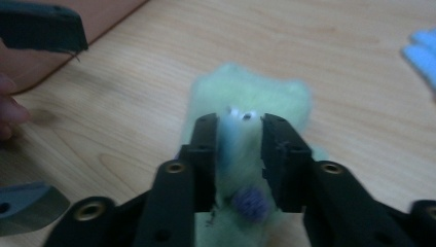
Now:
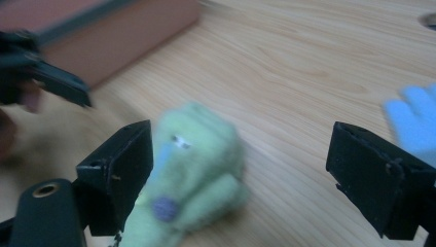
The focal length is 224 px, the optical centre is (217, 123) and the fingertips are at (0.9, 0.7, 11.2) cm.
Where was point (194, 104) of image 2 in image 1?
[232, 65]
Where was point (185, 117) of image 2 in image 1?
[233, 80]
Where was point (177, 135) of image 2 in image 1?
[232, 103]
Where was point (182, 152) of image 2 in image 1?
[248, 125]
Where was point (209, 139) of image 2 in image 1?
[280, 102]
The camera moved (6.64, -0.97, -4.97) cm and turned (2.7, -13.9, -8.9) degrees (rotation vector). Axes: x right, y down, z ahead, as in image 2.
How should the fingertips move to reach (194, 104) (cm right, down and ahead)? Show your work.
Match in image 1: (232, 65)
Lens distortion: small
Without the rotation = (232, 65) rotated by (-2.7, 13.9, 8.9) degrees = (296, 81)
Shift in x = 296 - 194 = 102 px
Pixels from centre = 296 - 217 = 79 px
Depth = (focal length × move right - pixels from centre × move ahead) / shift = (224 × 6.64 - 79 × (-4.97)) / 102 = (1487.36 - (-392.63)) / 102 = 1879.99 / 102 = 18.4 cm
Right of the camera = (x - centre x) × depth / focal length = (194 - 217) × 18.4 / 224 = -1.9 cm
Down from the camera = (y - centre y) × depth / focal length = (104 - 123) × 18.4 / 224 = -1.6 cm
From the fingertips = (right, down, depth) - fingertips = (-1.9, -1.6, 18.4) - (0.9, 0.7, 11.2) = (-2.8, -2.3, 7.2) cm
Would closing now pinch that exact spot? no
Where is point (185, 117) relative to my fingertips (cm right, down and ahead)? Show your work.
Match in image 1: (233, 80)
Lens distortion: small
Without the rotation = (233, 80) rotated by (-2.7, 13.9, 8.9) degrees = (295, 96)
Shift in x = 295 - 185 = 110 px
Pixels from centre = 295 - 217 = 78 px
Depth = (focal length × move right - pixels from centre × move ahead) / shift = (224 × 6.64 - 78 × (-4.97)) / 110 = (1487.36 - (-387.66)) / 110 = 1875.02 / 110 = 17.0 cm
Right of the camera = (x - centre x) × depth / focal length = (185 - 217) × 17.0 / 224 = -2.4 cm
Down from the camera = (y - centre y) × depth / focal length = (117 - 123) × 17.0 / 224 = -0.5 cm
From the fingertips = (right, down, depth) - fingertips = (-2.4, -0.5, 17.0) - (0.9, 0.7, 11.2) = (-3.3, -1.2, 5.8) cm
Would closing now pinch that exact spot? no
